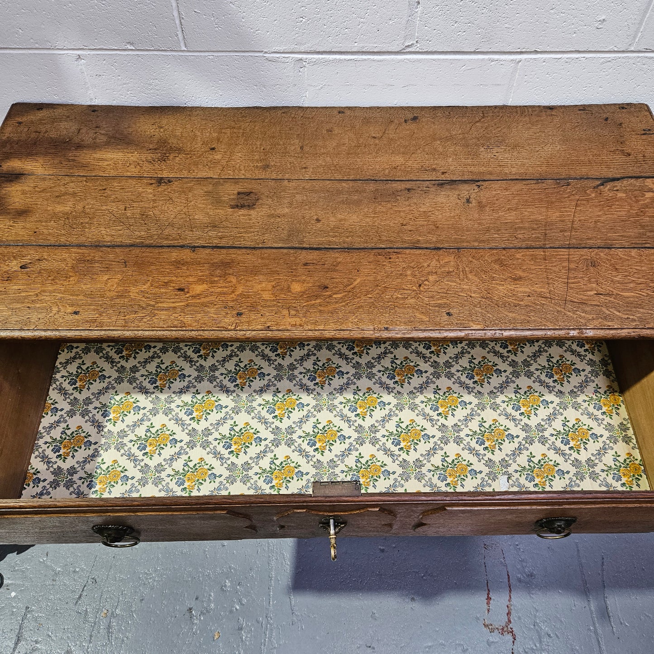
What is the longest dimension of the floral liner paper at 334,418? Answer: Estimated 818 millimeters.
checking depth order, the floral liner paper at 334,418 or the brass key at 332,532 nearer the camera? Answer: That's the brass key.
